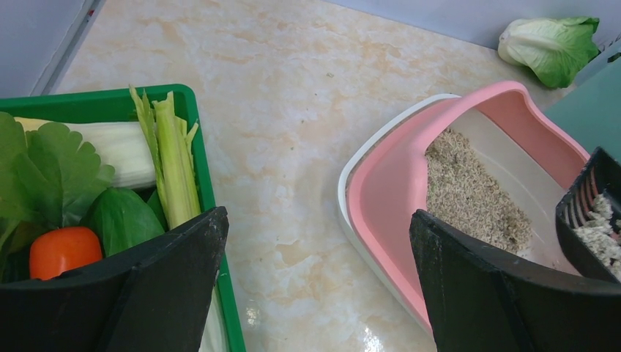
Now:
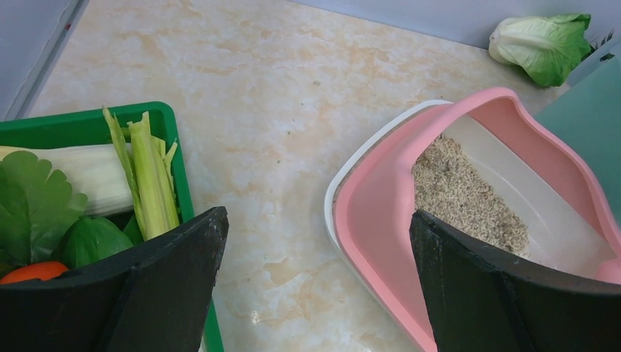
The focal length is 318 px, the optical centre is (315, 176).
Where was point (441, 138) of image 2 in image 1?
[449, 131]
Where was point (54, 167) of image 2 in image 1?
[84, 139]
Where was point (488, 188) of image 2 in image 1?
[494, 182]
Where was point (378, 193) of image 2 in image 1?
[392, 176]
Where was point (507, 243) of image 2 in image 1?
[511, 235]
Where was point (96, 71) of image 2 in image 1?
[118, 55]
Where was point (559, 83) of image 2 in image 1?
[565, 85]
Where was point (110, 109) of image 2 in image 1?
[136, 88]
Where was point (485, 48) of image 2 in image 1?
[495, 48]
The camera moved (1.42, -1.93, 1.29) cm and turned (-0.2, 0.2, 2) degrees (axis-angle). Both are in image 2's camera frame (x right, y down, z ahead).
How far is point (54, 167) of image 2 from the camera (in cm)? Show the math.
In image 1: (84, 139)
Lens distortion: small
Without the rotation = (84, 139) rotated by (0.2, -0.2, -2) degrees = (81, 146)
Shift in x = 81 - 54 = 27 px
Pixels from centre = 81 - 315 = -234 px
Depth = (focal length × move right - pixels from centre × move ahead) / shift = (318 × 1.42 - (-234) × 1.29) / 27 = (451.56 - (-301.86)) / 27 = 753.42 / 27 = 27.9 cm
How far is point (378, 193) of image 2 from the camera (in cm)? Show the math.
In image 1: (392, 176)
Lens distortion: small
Without the rotation = (392, 176) rotated by (0.2, -0.2, -2) degrees = (391, 172)
Shift in y = 172 - 193 = -21 px
Pixels from centre = 172 - 176 = -4 px
Depth = (focal length × move down - pixels from centre × move ahead) / shift = (318 × (-1.93) - (-4) × 1.29) / (-21) = (-613.74 - (-5.16)) / (-21) = -608.58 / (-21) = 29.0 cm
